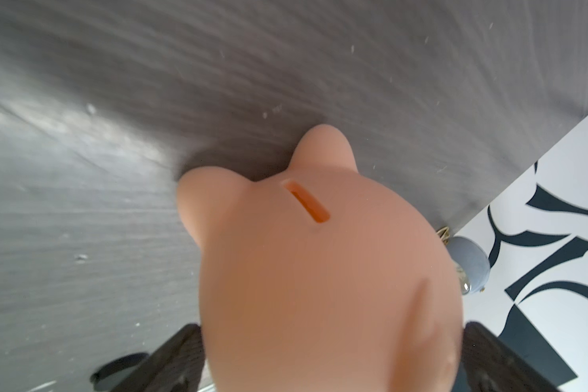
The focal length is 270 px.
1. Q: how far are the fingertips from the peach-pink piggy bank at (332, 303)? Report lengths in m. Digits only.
0.028
